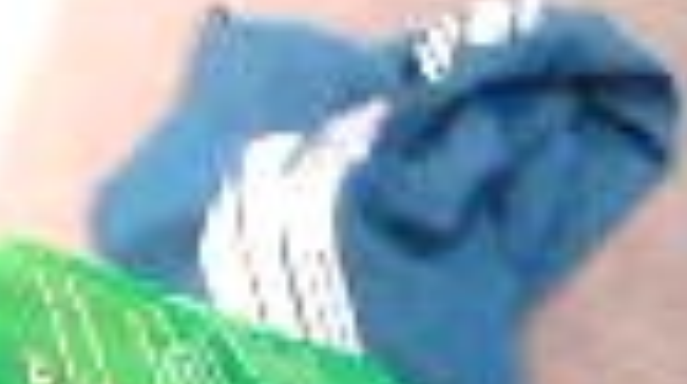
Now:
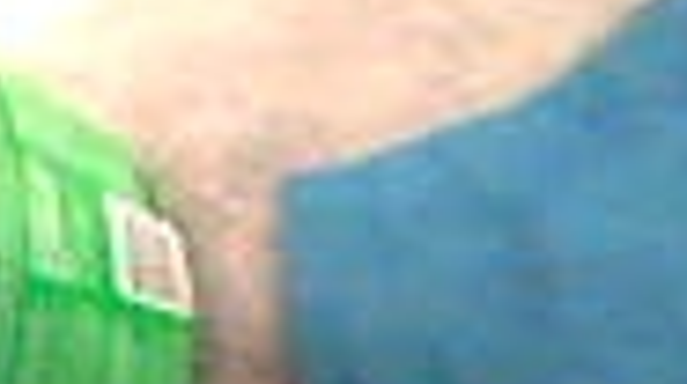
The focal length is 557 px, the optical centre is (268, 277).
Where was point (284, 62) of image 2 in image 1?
[74, 118]
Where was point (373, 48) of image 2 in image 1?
[103, 98]
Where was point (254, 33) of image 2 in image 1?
[61, 110]
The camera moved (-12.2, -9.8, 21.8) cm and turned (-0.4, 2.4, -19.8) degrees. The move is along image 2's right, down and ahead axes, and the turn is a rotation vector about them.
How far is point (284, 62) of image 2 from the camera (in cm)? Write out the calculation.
Match in image 1: (74, 118)
Lens distortion: too large to triangulate
Depth by eye ≈ 18.8 cm
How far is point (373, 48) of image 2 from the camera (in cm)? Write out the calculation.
Match in image 1: (103, 98)
Lens distortion: too large to triangulate
Depth by eye ≈ 17.7 cm
